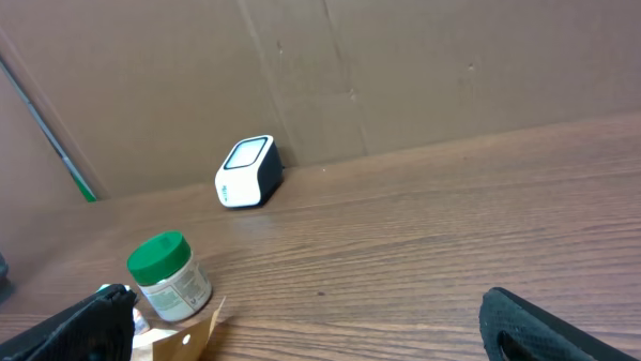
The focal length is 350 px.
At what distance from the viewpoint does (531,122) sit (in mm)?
540

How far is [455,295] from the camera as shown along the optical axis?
312mm

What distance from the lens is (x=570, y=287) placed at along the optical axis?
28.2cm

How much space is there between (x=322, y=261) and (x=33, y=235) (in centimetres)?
86.4

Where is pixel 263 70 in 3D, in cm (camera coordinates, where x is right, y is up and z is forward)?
(-10.4, 20.3, 63.4)

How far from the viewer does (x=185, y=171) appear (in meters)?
0.830

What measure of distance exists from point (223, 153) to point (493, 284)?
23.77 inches

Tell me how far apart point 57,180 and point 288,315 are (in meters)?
0.990

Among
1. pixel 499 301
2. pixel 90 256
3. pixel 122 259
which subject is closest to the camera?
pixel 499 301

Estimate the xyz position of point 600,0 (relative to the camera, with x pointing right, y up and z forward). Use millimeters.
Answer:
(361, 232, 446)

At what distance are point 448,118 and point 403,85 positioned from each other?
93mm

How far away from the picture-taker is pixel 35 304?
0.538 metres

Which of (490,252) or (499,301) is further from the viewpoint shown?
(490,252)

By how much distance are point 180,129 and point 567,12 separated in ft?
2.371

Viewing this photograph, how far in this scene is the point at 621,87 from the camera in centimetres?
48.4

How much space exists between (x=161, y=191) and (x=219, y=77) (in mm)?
355

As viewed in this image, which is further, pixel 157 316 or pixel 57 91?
pixel 57 91

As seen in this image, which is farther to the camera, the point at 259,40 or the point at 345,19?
the point at 259,40

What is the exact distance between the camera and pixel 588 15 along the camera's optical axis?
457mm

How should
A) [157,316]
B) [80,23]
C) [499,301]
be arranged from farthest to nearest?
[80,23], [157,316], [499,301]

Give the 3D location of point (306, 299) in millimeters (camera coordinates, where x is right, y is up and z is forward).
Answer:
(-15, -124, 365)

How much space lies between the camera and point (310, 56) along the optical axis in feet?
1.951

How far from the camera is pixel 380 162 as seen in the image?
604mm
